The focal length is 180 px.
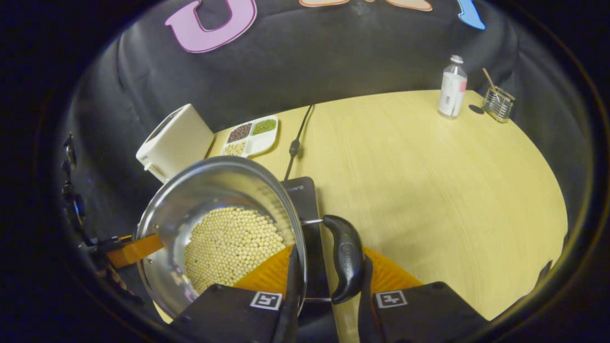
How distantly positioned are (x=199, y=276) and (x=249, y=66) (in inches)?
21.13

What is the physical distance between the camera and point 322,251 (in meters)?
0.179

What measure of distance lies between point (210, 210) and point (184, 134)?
0.248 meters

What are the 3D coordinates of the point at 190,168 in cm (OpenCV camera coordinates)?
(-17.5, -0.5, 22.8)

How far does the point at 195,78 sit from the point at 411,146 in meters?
0.588

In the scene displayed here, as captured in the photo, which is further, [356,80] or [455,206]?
[356,80]

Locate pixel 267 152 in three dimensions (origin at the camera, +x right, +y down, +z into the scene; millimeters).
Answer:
(-90, -51, 411)

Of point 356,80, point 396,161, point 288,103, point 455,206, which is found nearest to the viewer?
point 455,206

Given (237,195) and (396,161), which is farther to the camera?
(396,161)

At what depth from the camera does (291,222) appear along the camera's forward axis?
0.447 feet

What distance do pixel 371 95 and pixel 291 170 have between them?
1.180 ft

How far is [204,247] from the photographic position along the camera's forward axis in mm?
221

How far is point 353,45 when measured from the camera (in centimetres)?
33.3

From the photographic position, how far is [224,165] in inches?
8.19

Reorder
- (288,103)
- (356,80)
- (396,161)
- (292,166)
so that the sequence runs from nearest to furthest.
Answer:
1. (396,161)
2. (292,166)
3. (356,80)
4. (288,103)

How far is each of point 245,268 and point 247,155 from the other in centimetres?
28.6

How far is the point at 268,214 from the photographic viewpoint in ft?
0.724

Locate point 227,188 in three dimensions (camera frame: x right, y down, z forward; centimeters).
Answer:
(-11.2, 2.8, 23.7)

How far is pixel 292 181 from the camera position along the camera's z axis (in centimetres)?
26.2

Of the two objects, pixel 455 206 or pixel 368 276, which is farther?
pixel 455 206

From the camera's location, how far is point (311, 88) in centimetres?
45.8

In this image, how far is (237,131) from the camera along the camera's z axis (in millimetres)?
487
